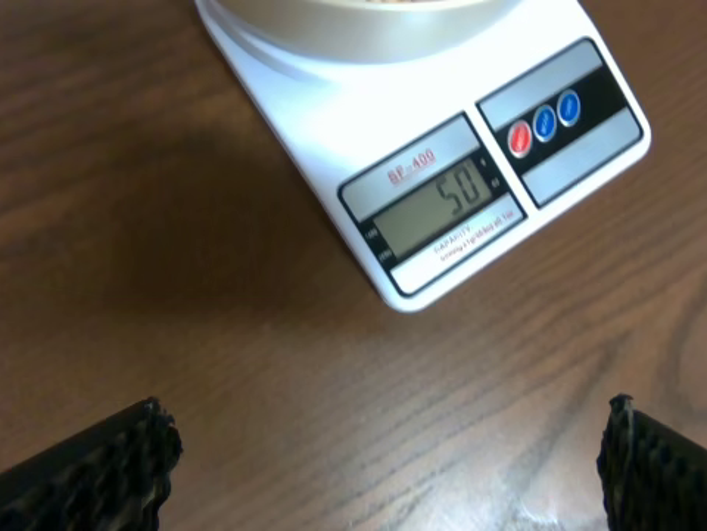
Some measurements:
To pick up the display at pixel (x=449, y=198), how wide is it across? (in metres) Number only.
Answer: 0.021
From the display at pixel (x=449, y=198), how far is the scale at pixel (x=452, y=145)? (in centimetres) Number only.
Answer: 2.3
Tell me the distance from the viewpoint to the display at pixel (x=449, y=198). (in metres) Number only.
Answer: 0.206
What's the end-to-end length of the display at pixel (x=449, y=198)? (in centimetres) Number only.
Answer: 5.1
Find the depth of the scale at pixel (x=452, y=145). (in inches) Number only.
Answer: 8.2
